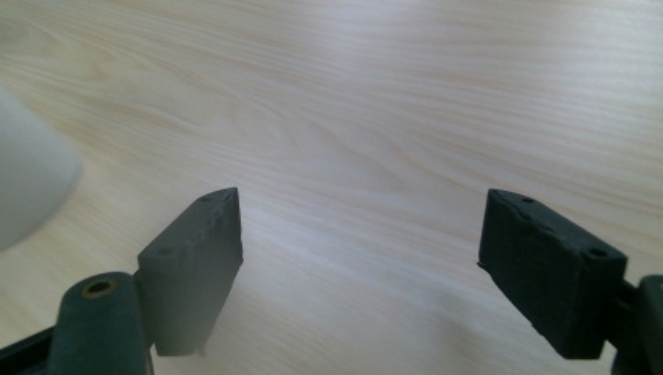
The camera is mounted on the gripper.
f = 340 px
Question: What's the depth of the spot at pixel (591, 91) in this frame? Measure in centimeters. A rough figure will do.
Answer: 18 centimetres

Question: Could you estimate how far the spot at pixel (485, 319) is from the camera? Measure in centimeters. A rough figure will do.
Answer: 13 centimetres

Question: Check whether the distance from the camera to the spot at pixel (632, 232) exceeds 30 centimetres.
Answer: Nope

